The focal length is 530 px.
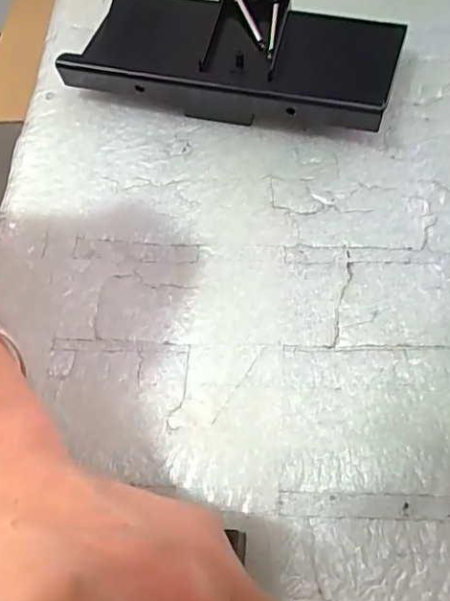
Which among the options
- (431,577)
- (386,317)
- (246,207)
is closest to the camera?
(431,577)

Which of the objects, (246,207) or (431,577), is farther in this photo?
(246,207)

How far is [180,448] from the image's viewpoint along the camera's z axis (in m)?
0.216

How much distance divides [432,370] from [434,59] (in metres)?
0.186

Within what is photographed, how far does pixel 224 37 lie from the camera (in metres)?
0.303

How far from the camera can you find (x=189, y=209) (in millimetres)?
265

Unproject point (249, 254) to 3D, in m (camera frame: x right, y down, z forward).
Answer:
(0.012, -0.022, 0.253)

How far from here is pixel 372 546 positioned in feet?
0.646

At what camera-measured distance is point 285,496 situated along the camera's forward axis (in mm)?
207

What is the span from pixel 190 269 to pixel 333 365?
0.080m

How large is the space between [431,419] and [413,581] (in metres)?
0.061

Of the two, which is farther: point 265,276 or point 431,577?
point 265,276

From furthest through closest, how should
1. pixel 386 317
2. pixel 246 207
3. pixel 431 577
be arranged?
pixel 246 207 → pixel 386 317 → pixel 431 577

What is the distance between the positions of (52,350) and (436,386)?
0.165m

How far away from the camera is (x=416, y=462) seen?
8.22 inches

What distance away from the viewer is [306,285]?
245 mm

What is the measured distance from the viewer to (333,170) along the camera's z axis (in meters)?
0.273

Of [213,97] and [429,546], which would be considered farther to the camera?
[213,97]

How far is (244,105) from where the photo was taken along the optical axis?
272 mm

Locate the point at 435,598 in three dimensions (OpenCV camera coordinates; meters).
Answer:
(0.075, 0.107, 0.188)

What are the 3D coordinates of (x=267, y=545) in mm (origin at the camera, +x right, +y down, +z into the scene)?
(16, 92, 199)

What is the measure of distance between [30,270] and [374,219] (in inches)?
6.57

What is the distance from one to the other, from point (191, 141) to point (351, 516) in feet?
0.654
